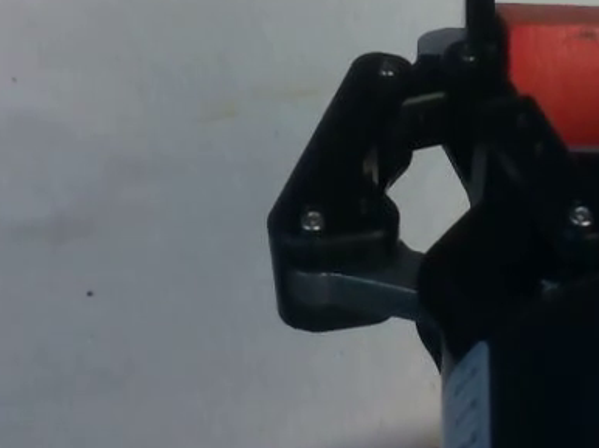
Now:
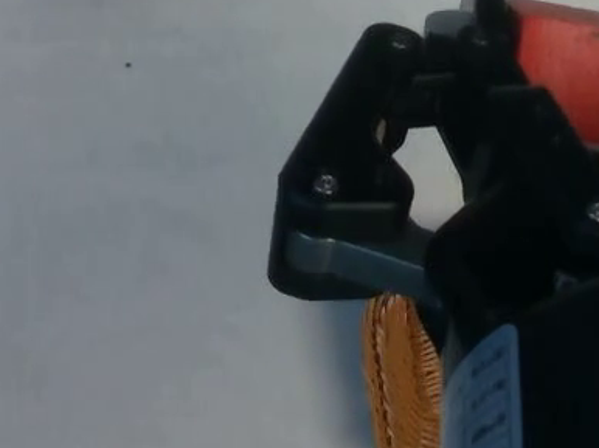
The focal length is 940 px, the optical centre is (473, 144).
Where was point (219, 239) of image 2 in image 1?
out of view
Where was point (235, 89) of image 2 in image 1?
[199, 311]
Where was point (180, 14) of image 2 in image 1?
[142, 241]
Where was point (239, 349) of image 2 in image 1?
out of view
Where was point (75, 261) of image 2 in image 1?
out of view
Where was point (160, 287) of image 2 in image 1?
out of view
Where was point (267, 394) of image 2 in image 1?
out of view
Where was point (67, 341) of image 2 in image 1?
out of view
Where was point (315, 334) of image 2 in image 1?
out of view
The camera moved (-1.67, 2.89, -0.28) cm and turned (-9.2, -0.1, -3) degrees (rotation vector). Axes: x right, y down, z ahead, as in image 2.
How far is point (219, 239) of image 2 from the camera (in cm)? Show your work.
Match in image 1: out of view, so can't triangulate
Estimated depth ~ 54.2 cm
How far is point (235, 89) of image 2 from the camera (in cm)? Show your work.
Match in image 1: (199, 311)
Lens distortion: small
Corrected for the turn = (199, 311) rotated by (9.2, 0.1, 3) degrees = (200, 144)
Parallax in y = 144 - 89 = 55 px
Pixels from centre = 144 - 144 = 0 px
Depth = (focal length * move down - pixels from centre * move ahead) / parallax = (940 * 2.89 - 0 * (-0.28)) / 55 = (2716.6 - 0) / 55 = 2716.6 / 55 = 49.4 cm
